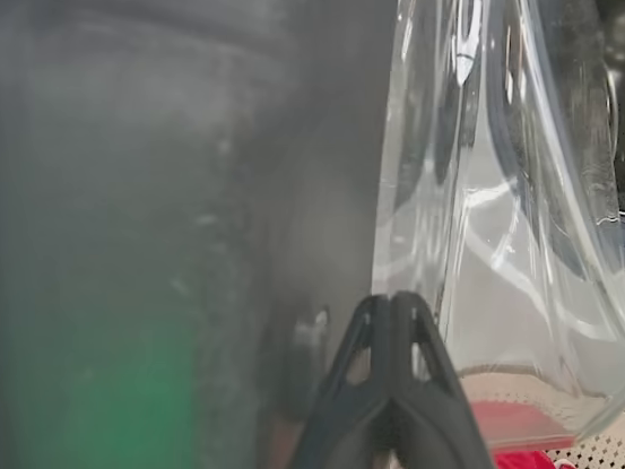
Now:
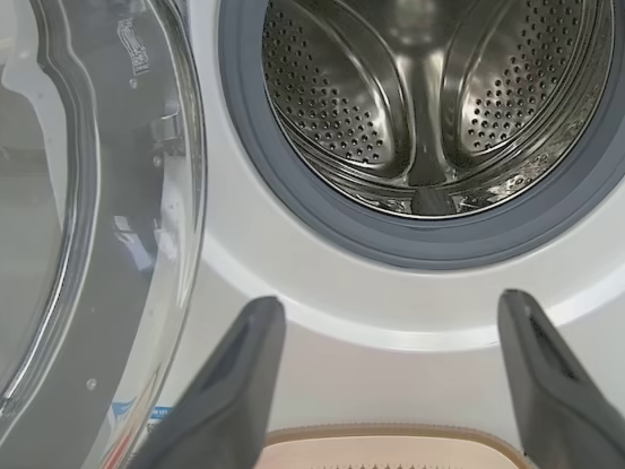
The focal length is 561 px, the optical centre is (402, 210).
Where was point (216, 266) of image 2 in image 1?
[459, 233]
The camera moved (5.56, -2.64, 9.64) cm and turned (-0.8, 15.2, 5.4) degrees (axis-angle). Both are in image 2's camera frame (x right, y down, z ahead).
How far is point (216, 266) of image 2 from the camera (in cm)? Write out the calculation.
Match in image 1: (459, 233)
Lens distortion: small
Corrected for the turn = (459, 233) rotated by (0.8, -15.2, -5.4) degrees = (311, 227)
Parallax in x = 311 - 216 = 95 px
Pixels from centre = 311 - 402 = -91 px
Depth = (focal length * move right - pixels from centre * move ahead) / parallax = (561 * 5.56 - (-91) * 9.64) / 95 = (3119.16 - (-877.24)) / 95 = 3996.4 / 95 = 42.1 cm
